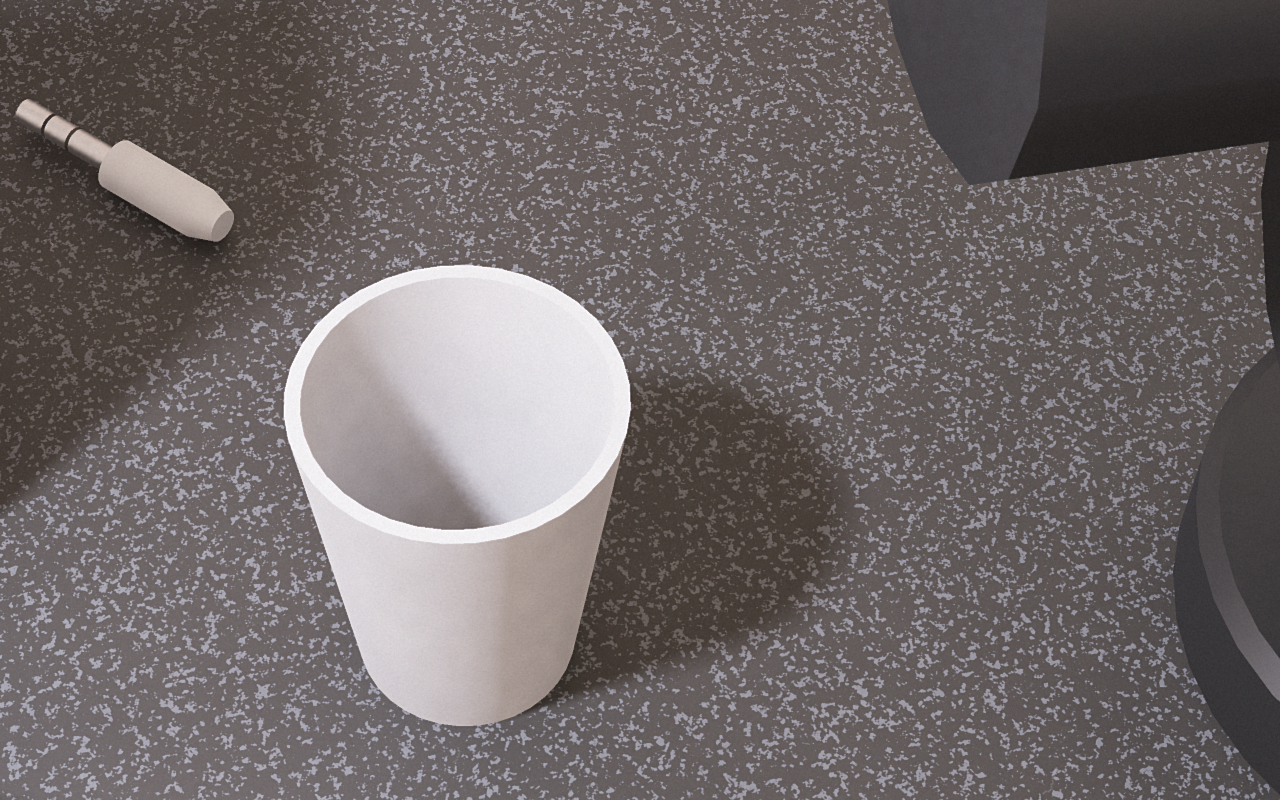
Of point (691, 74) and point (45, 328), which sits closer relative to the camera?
point (45, 328)

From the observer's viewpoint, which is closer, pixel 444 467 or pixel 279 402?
pixel 444 467

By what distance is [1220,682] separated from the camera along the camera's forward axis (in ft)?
1.932

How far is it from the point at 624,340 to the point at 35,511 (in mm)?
139

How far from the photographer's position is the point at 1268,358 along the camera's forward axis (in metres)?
0.618

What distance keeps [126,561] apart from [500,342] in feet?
0.349

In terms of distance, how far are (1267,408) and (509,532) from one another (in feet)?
0.592

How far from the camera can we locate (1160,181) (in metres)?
0.691

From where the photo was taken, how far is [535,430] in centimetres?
58.5

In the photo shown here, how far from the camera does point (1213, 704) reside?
0.595 metres

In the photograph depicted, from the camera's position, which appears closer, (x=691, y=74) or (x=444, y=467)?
(x=444, y=467)

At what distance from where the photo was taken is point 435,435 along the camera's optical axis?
1.939 feet

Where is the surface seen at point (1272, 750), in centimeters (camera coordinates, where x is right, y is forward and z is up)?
(12.9, 58.0, -7.2)

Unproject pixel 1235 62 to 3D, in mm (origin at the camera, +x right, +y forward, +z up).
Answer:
(92, 439, 52)

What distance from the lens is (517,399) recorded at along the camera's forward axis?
0.581 metres

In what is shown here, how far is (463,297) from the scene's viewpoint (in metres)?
0.563

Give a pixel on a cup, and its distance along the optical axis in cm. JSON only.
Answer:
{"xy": [460, 450], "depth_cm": 59.6}

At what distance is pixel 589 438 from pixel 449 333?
1.39 inches
